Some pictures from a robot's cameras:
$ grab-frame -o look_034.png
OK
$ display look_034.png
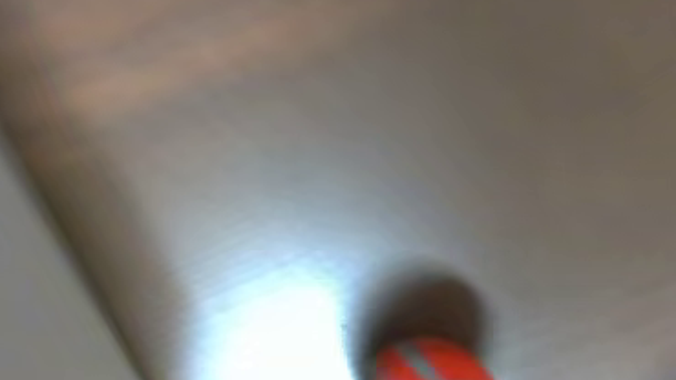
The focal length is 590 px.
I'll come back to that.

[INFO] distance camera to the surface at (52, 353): 20.2 centimetres
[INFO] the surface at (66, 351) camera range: 21.0 centimetres
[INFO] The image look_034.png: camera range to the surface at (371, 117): 22.2 centimetres
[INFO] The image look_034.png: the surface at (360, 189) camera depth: 22.8 centimetres
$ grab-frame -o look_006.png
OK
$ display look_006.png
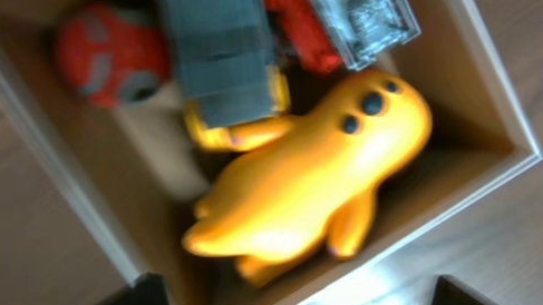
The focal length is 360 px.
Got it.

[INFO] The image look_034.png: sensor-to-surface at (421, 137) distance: 22.4 centimetres
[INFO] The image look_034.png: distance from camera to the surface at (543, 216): 23.0 centimetres
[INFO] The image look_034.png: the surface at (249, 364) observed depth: 24.4 centimetres
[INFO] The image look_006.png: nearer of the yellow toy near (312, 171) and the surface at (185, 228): the yellow toy near (312, 171)
